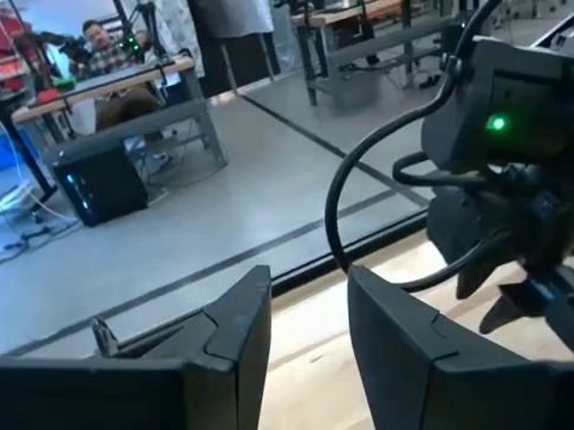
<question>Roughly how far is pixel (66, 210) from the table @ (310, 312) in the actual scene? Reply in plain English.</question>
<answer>Around 3.16 m, point to point.</answer>
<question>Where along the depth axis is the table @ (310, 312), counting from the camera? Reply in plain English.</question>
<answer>Approximately 0.45 m.</answer>
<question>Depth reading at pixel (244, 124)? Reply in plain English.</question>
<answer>Somewhere near 4.04 m.</answer>
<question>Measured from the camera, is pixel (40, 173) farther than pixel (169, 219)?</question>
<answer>Yes</answer>
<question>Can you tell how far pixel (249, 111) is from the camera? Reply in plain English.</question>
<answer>Around 4.37 m.</answer>
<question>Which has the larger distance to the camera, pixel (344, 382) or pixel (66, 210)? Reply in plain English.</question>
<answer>Looks like pixel (66, 210).</answer>
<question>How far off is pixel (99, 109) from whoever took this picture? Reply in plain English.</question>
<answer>Roughly 3.40 m from the viewpoint.</answer>
